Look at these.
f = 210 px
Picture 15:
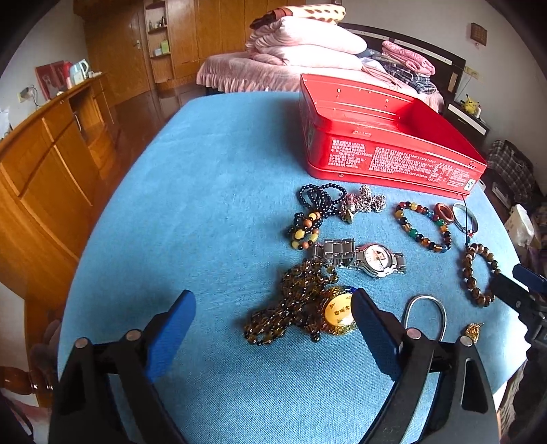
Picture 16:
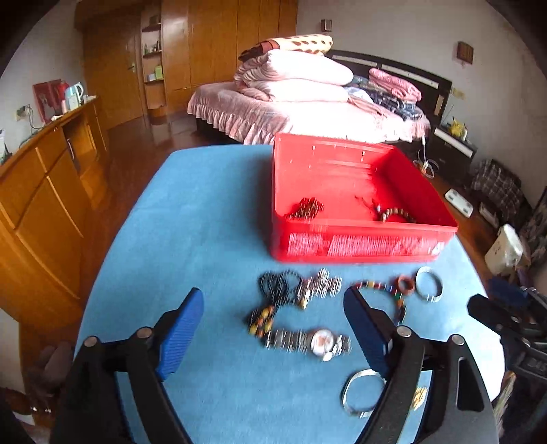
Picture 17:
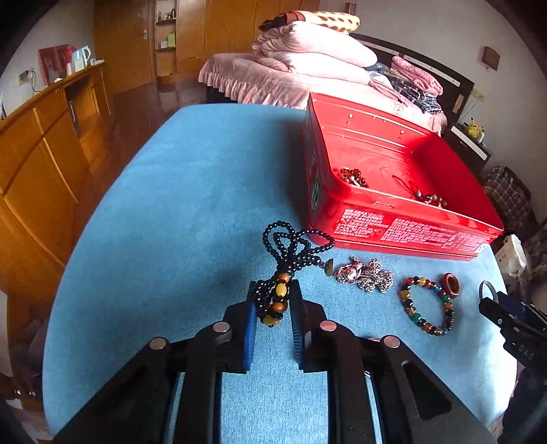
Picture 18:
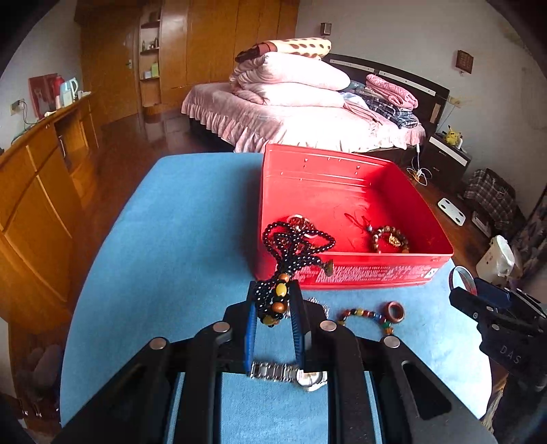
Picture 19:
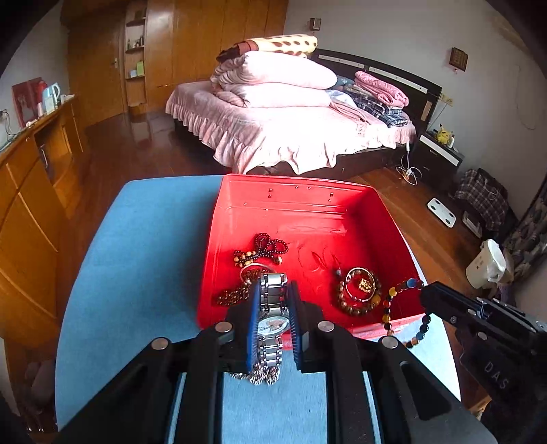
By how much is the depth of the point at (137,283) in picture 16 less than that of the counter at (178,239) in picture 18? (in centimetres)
5.2
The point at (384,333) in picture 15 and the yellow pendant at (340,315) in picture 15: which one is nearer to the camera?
point at (384,333) in picture 15
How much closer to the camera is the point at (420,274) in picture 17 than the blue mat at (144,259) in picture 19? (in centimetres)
9.0
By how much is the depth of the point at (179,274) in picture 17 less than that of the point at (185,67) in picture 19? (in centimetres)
197.3
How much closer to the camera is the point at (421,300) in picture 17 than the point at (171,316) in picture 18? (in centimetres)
3.7
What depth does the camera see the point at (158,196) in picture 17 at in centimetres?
19.2
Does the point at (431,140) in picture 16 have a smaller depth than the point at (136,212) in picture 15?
no
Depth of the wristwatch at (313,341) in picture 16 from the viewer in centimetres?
17.0
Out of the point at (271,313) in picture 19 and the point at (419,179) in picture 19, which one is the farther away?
point at (419,179) in picture 19
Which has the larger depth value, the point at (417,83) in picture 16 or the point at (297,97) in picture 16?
point at (417,83) in picture 16
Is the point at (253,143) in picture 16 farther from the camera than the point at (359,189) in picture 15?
yes
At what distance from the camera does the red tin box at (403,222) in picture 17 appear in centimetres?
14.2
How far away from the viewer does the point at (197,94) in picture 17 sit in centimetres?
204.1
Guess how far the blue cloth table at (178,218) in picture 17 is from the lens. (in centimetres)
17.8
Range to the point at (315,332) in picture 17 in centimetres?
7.3
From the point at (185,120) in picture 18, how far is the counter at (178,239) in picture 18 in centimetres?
274.0
